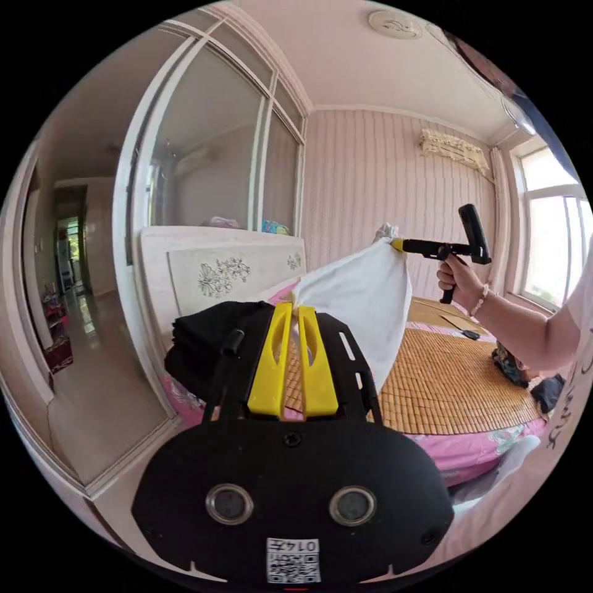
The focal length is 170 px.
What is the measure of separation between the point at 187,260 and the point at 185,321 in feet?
1.307

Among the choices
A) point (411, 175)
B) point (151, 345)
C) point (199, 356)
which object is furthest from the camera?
point (411, 175)

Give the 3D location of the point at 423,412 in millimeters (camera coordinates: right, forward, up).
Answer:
(478, 489, -421)

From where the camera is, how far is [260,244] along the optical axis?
1345 millimetres

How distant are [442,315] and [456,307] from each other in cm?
59.6

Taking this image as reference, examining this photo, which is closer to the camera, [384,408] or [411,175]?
[384,408]

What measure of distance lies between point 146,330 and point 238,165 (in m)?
1.329

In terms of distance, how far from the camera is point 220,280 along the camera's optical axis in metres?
0.946

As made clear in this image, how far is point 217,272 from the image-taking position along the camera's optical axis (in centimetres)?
92.3

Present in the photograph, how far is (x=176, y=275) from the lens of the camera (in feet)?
2.245

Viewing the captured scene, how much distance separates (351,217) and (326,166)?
810mm

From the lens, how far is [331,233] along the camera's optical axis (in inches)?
87.59

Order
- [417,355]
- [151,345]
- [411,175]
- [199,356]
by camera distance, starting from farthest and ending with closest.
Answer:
1. [411,175]
2. [417,355]
3. [151,345]
4. [199,356]

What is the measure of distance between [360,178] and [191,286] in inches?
90.99

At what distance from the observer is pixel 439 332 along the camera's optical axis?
111.3cm

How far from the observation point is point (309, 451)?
0.042m

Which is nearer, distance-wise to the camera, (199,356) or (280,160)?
(199,356)

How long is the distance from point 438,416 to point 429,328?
92.8 cm

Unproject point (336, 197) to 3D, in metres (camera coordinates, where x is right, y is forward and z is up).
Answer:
(0.496, 2.048, 1.386)

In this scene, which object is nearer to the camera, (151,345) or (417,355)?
(151,345)

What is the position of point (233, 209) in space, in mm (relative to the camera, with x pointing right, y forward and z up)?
(-507, 1191, 720)

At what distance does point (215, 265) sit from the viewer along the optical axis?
2.970 ft

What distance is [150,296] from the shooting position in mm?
581
